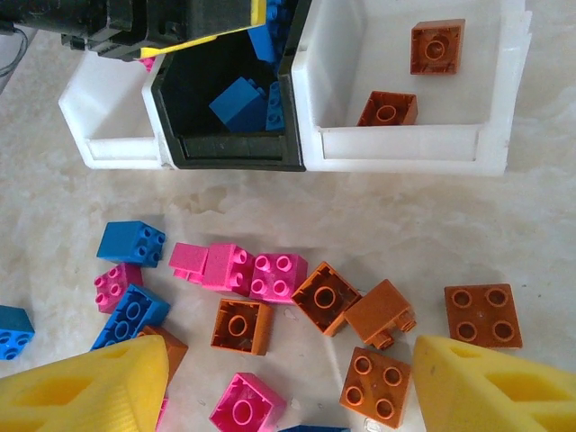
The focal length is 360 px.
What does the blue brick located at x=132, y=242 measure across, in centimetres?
~4.8 cm
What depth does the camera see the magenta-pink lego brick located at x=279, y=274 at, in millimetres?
~234 mm
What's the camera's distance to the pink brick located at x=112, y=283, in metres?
~0.291 m
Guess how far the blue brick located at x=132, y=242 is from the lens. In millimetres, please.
~283 mm
